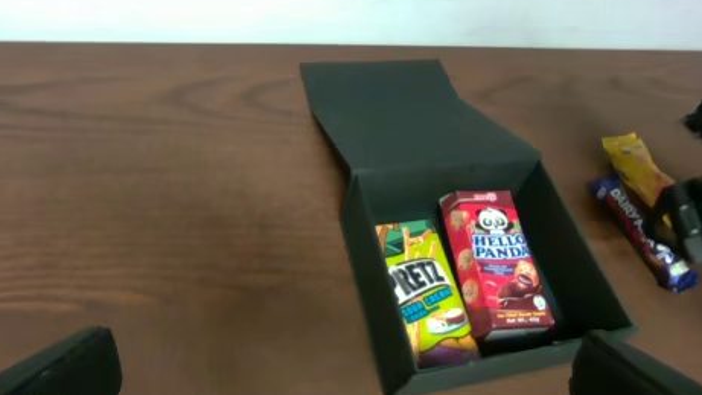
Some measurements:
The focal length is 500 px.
How far is the fingertip position from the box at <421, 148>, in inches? The fingertips are 16.3 inches from the box at <421, 148>.
